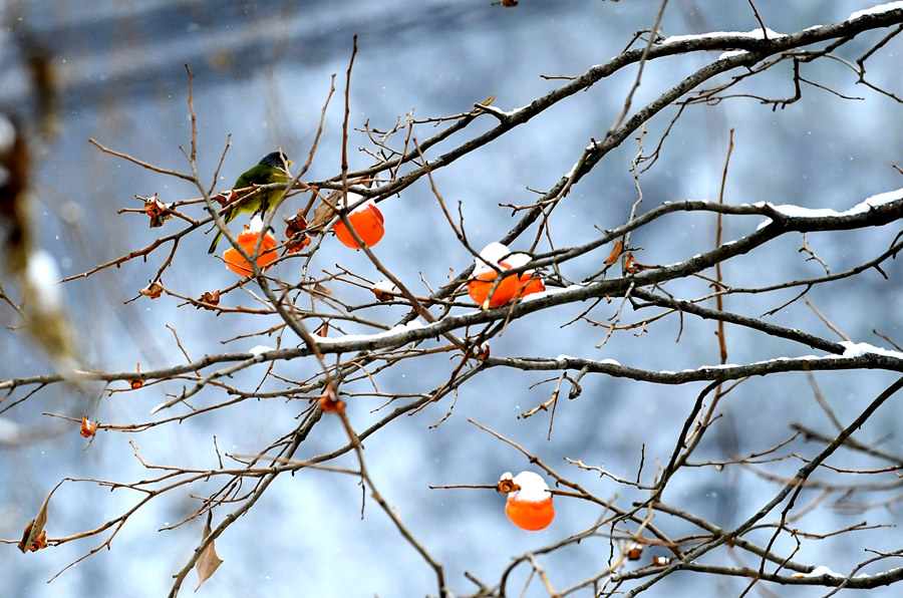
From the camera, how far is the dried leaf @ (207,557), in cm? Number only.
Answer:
93.4
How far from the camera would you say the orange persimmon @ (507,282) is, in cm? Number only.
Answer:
84.3
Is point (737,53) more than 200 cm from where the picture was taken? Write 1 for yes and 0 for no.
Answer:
0
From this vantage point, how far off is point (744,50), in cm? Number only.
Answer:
108.3
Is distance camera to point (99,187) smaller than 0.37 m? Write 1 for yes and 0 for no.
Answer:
0
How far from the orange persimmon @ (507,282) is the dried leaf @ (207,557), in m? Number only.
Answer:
0.367
